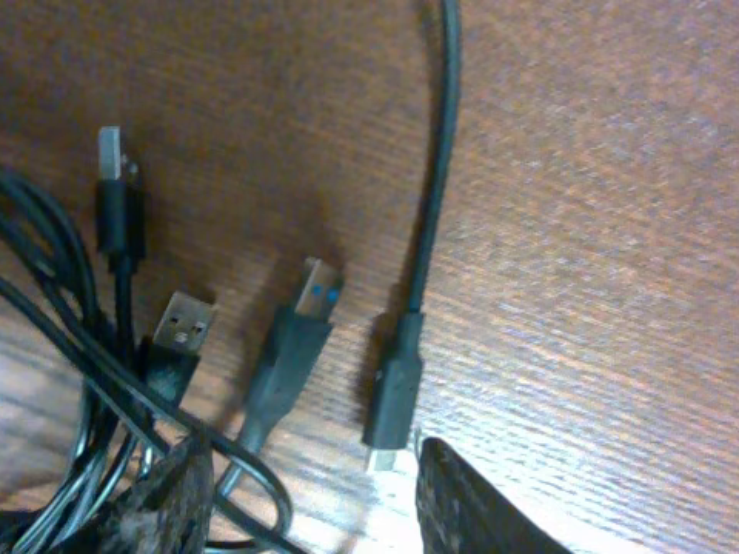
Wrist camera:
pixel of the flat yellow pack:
not found
